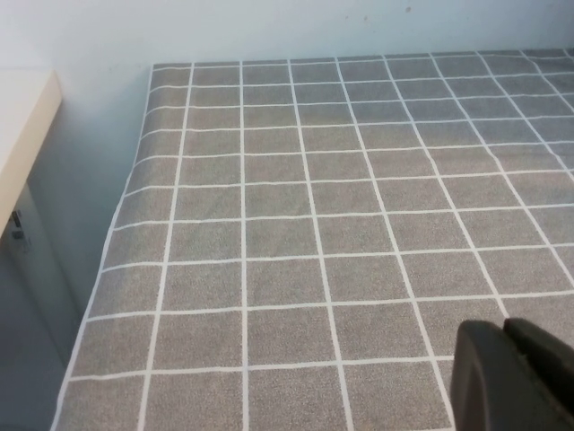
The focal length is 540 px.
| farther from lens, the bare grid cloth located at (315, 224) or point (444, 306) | The bare grid cloth located at (315, 224). |
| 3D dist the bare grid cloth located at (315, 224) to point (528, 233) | 0.142 m. |
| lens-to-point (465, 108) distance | 0.492 m. |
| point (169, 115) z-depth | 0.486 m. |
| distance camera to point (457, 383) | 0.110 m. |
